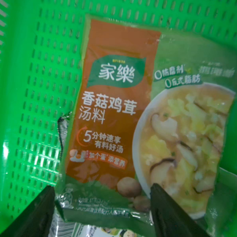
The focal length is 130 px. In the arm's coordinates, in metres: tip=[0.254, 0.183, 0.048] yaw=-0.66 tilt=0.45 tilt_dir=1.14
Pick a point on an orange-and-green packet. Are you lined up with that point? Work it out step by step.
Orange-and-green packet: pixel (118, 112)
Going straight down, the gripper lands at: (103, 180)
Gap right in the picture ≈ 0.012 m
Gap up in the picture ≈ 0.052 m
Picture right, in the arm's axes = (cos(yaw), sin(yaw)) = (cos(-0.66), sin(-0.66)) = (0.790, -0.613)
Picture up, in the arm's axes = (-sin(yaw), cos(yaw)) = (0.613, 0.790)
Move = gap right * picture right + gap up * picture up = 0.012 * (0.790, -0.613) + 0.052 * (0.613, 0.790) = (0.041, 0.034) m
New position = tip + move = (0.254, 0.183) + (0.041, 0.034) = (0.295, 0.217) m
Length of the move = sqrt(0.041^2 + 0.034^2) = 0.053 m
Lined up (within 0.02 m)? 0.053 >= 0.02, so no
